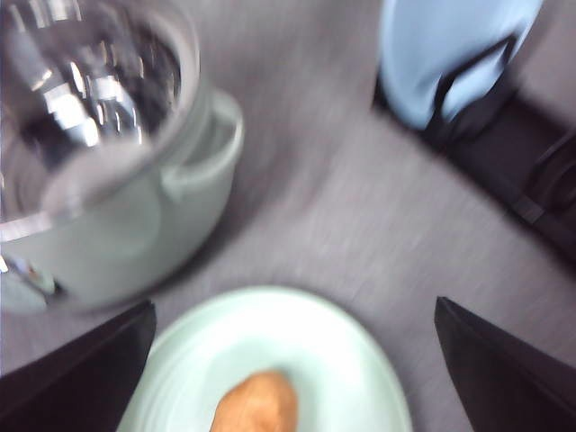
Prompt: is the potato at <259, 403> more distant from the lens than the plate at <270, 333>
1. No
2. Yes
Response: 1

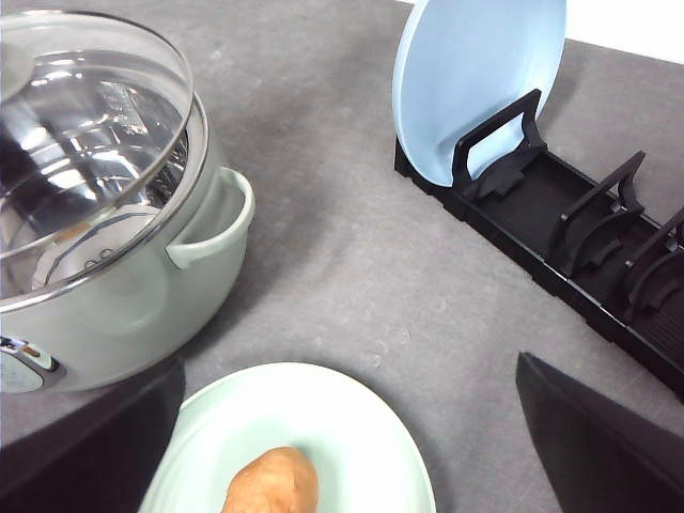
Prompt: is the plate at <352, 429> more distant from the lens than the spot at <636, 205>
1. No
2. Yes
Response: 1

